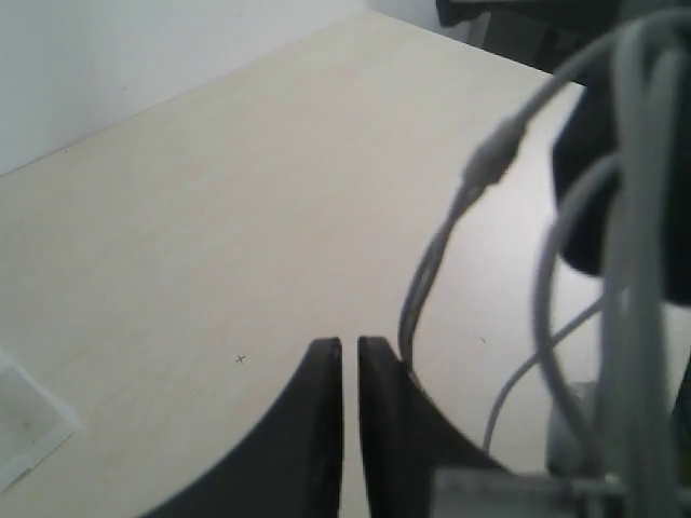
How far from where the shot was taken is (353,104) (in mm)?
796

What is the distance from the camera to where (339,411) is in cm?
10.3

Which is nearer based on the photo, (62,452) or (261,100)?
(62,452)

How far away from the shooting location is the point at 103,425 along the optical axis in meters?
0.416

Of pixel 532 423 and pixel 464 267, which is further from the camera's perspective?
pixel 464 267

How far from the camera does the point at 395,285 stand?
0.540 metres

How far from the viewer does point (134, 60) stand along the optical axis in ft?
2.254

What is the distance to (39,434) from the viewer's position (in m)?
0.407

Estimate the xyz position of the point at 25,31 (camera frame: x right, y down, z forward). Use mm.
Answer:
(-332, -212, 560)

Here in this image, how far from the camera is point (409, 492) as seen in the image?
0.062 metres

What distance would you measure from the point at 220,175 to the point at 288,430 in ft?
1.965

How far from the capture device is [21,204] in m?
0.591

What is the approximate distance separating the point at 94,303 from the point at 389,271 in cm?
28.7

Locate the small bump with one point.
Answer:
(490, 163)

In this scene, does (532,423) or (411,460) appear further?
(532,423)

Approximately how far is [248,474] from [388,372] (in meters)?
0.035

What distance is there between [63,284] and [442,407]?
37.1cm

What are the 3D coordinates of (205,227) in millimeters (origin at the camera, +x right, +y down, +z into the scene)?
(-152, -9, 585)
